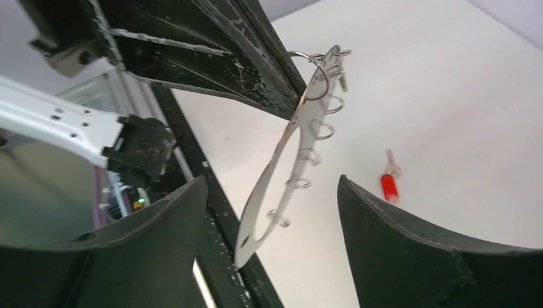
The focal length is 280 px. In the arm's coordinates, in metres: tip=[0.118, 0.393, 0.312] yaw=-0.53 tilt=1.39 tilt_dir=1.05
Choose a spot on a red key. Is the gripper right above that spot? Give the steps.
Red key: pixel (387, 179)
Spot straight below the gripper: (286, 261)
Offset right in the picture ≈ 0.171 m
Offset up in the picture ≈ 0.123 m
Picture right, in the arm's axes = (cos(yaw), sin(yaw)) = (cos(-0.53), sin(-0.53)) = (0.863, -0.506)
Picture up, in the arm's axes = (-sin(yaw), cos(yaw)) = (0.506, 0.863)
Move = offset right · picture right + offset up · picture up = 0.171 · (0.863, -0.506) + 0.123 · (0.506, 0.863) = (0.210, 0.020) m
Target = tip + move = (0.118, 0.393) + (0.210, 0.020) = (0.328, 0.413) m
Distance to move = √(0.210² + 0.020²) = 0.211 m
Lined up (within 0.02 m)? 0.211 ≥ 0.02, so no
